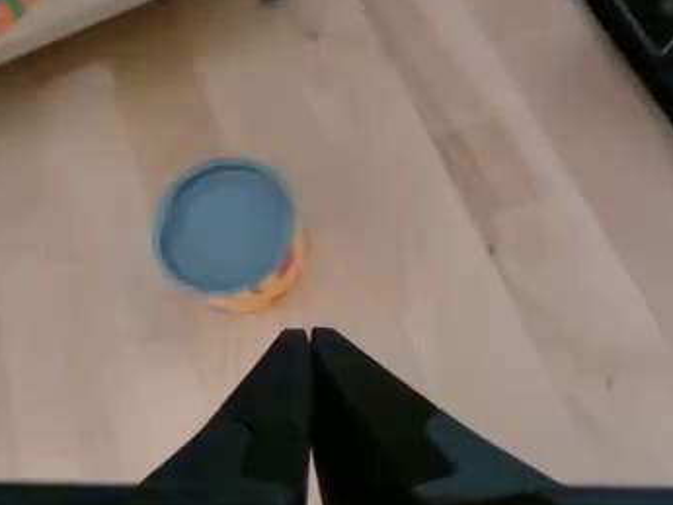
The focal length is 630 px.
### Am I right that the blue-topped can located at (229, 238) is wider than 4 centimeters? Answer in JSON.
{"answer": true}

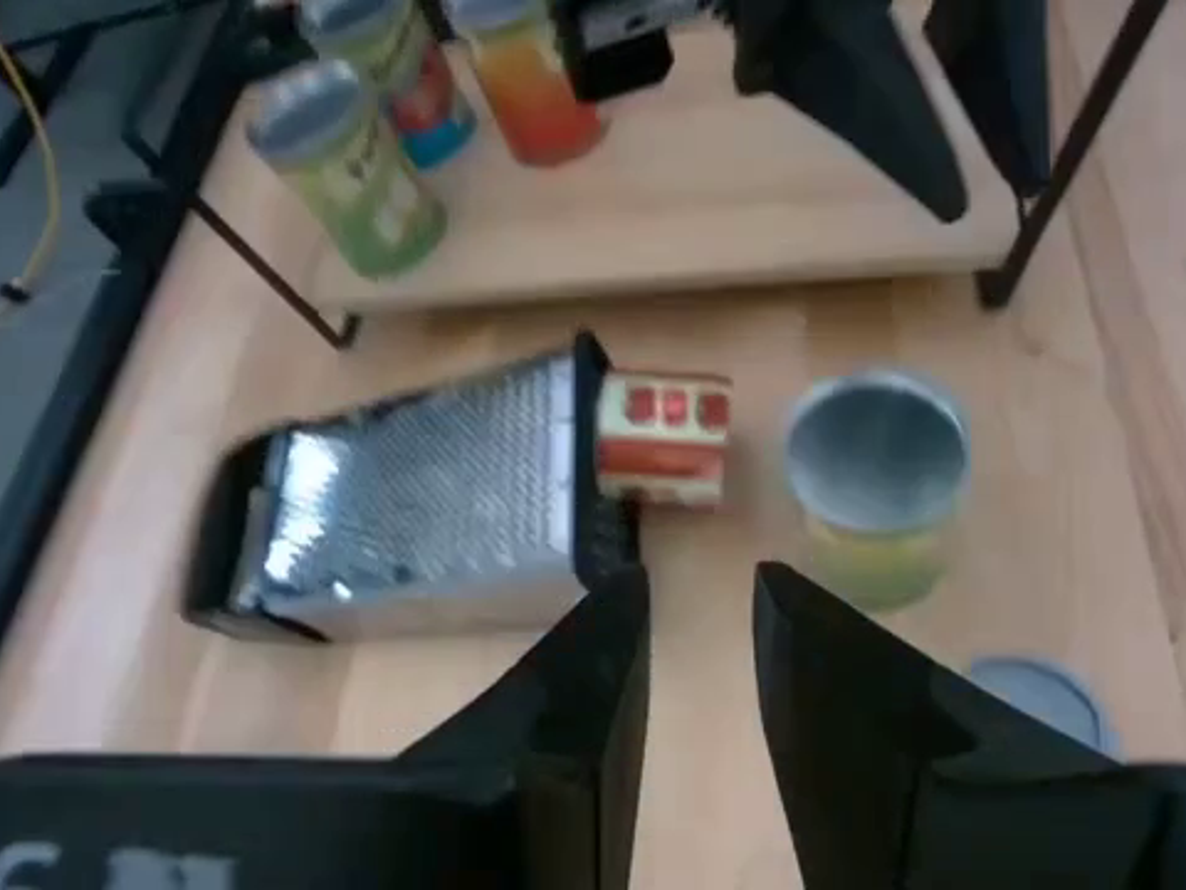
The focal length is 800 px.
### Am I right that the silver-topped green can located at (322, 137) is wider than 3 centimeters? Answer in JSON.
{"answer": true}

